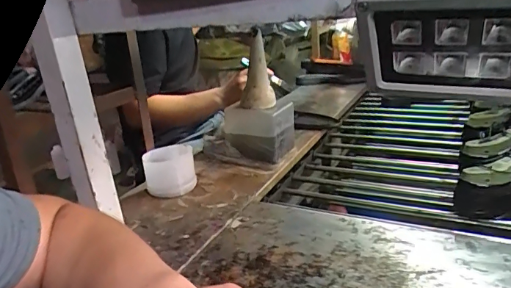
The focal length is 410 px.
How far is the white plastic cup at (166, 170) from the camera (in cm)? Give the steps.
Edge pixels: (144, 170), (195, 171)
Real size ≈ 9.4 cm
Size in the image = √((195 − 144)² + (171 − 170)²) = 51 px
Distance = focal length × real size / size in the image = 410 × 9.4 / 51 = 75.6 cm
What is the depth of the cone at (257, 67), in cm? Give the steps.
Edge pixels: (258, 28), (243, 108)
Real size ≈ 16.0 cm
Size in the image = √((258 − 243)² + (108 − 28)²) = 81 px
Distance = focal length × real size / size in the image = 410 × 16.0 / 81 = 81.0 cm
